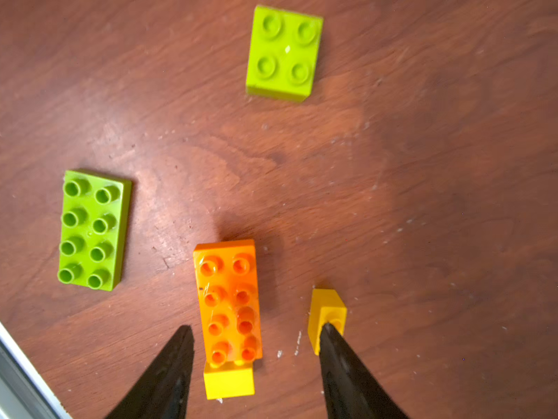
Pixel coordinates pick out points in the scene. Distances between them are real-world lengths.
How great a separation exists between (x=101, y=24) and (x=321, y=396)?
0.858 ft

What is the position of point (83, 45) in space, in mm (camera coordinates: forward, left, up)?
(114, 104, 81)

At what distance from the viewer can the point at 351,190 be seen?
15.0cm

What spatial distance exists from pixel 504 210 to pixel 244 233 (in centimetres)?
16.9

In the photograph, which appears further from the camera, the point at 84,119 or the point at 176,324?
the point at 176,324

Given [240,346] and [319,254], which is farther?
[319,254]

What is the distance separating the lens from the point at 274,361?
17.0 centimetres

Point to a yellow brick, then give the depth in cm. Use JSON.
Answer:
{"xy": [228, 381], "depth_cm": 15.0}

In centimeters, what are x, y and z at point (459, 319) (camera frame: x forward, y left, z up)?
(18.1, -12.7, -7.3)

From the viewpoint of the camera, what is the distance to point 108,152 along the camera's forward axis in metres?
0.127

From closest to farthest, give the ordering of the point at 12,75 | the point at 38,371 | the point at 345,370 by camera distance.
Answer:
1. the point at 345,370
2. the point at 12,75
3. the point at 38,371

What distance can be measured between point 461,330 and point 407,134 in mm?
139

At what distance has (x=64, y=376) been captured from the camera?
0.501ft

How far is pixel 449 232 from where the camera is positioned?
0.541ft

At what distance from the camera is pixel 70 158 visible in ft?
0.409

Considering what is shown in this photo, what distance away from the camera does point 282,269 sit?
155mm

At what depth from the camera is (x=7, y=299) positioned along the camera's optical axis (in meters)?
0.137

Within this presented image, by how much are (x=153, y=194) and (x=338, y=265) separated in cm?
12.4
